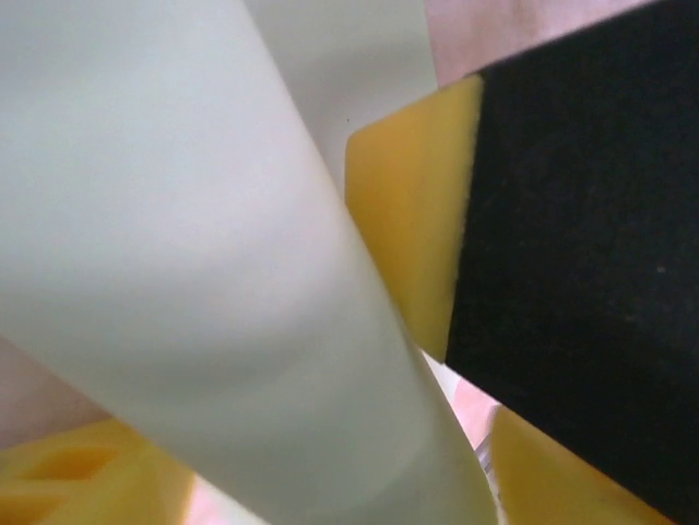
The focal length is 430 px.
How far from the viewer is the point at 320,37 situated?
10.2cm

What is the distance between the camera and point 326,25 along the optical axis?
10.3cm

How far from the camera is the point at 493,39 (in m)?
0.15

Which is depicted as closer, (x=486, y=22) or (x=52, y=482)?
(x=52, y=482)

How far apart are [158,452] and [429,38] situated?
0.13 metres

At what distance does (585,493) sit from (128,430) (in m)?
0.07

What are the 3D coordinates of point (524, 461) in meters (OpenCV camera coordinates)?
(0.033, 0.036, 0.078)

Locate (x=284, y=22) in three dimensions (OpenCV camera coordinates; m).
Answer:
(-0.013, -0.054, 0.095)

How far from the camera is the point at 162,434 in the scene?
0.06 meters

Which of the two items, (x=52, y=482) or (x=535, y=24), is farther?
(x=535, y=24)

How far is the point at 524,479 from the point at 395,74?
0.341ft

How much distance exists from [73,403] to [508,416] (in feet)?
0.28

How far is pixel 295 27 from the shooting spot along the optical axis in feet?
0.32

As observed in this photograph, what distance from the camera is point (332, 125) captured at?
0.360 feet

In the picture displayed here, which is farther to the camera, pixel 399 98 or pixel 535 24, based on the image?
pixel 535 24

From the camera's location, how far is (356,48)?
0.361 ft

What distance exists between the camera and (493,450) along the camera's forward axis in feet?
0.31
